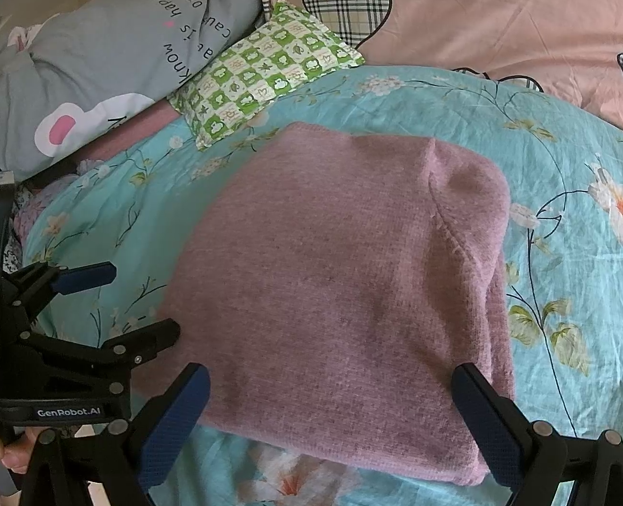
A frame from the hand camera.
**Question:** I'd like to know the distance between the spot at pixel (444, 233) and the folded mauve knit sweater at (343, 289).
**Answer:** About 6.7 centimetres

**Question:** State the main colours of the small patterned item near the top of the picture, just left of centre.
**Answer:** It is green and white.

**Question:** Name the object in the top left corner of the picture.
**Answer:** A pillow with printed lettering

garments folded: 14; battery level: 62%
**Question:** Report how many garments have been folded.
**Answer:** 14 garments

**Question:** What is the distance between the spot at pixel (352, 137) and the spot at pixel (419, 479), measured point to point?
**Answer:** About 30.9 centimetres

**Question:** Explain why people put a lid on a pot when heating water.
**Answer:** A lid traps heat and steam, so the water boils sooner and less energy is wasted.

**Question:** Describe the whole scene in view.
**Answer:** A folded knit garment lies on a bed covered with blue-green floral fabric. Pillows and a small patterned cushion or pouch sit near the top, with pink bedding behind them. Black gripper jaws with dark blue pads reach in from the lower left and lower right.

